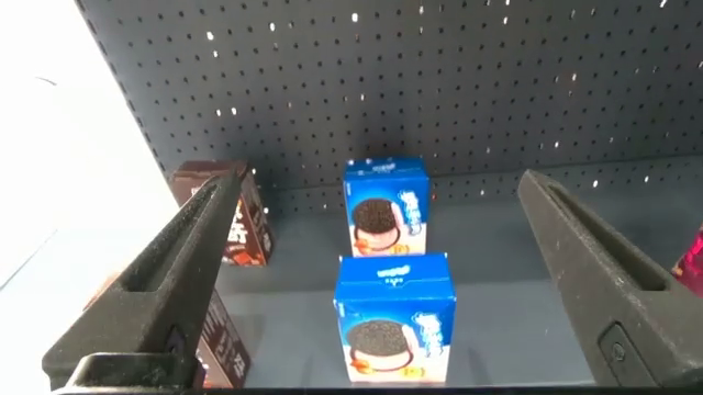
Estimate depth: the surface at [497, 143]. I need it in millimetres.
495

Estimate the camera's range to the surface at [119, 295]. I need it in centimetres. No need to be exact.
7

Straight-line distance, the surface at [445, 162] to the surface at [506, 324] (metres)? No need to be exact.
0.23

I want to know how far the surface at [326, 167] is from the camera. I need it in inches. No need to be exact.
21

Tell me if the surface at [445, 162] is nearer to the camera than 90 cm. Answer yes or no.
yes

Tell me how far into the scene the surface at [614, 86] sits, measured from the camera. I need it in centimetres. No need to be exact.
45

